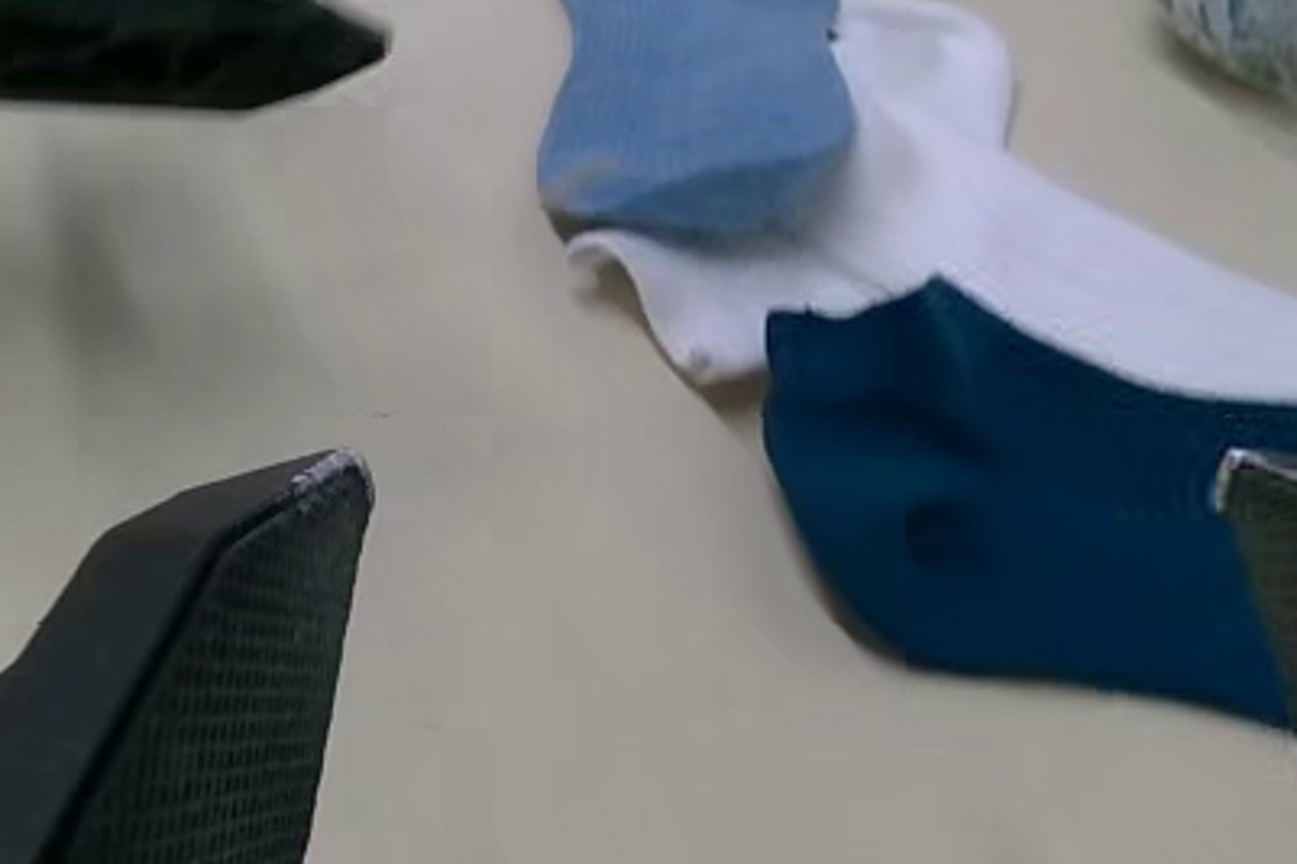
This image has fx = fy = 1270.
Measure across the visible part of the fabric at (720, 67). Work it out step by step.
True span ≈ 7.8 cm
Edges: (572, 61), (840, 73)
Apparent span = sqrt((840 - 572)^2 + (73 - 61)^2) = 268 px
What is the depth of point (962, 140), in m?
0.351
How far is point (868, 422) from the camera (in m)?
0.243
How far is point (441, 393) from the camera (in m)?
0.252
